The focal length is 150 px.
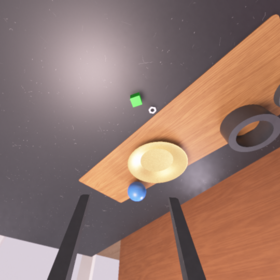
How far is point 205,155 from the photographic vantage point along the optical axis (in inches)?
19.13

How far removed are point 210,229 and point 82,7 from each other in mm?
960

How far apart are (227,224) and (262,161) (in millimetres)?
324

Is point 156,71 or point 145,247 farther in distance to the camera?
point 145,247

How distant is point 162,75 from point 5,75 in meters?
0.36

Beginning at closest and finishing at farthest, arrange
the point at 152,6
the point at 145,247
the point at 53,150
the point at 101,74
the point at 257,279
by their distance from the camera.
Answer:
the point at 152,6 → the point at 101,74 → the point at 53,150 → the point at 257,279 → the point at 145,247

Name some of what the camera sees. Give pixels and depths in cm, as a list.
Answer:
- block (135, 99): 34.3 cm
- plate (157, 162): 49.2 cm
- ball (136, 191): 50.7 cm
- nut (152, 111): 38.3 cm

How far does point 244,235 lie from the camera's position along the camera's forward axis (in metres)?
0.66

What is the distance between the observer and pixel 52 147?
0.45 meters

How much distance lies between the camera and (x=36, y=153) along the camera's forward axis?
46.6 cm

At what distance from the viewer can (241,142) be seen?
41.3 cm

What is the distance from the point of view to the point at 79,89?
0.34m

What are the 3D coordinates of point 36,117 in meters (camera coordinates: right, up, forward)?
(-0.284, 0.062, 0.386)

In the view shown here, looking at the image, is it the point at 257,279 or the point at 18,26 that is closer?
the point at 18,26

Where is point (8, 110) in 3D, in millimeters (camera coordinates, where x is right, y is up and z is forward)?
(-353, 78, 371)

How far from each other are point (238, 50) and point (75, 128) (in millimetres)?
411

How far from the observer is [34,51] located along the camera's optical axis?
0.29 metres

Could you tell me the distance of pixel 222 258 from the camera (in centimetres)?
67.9
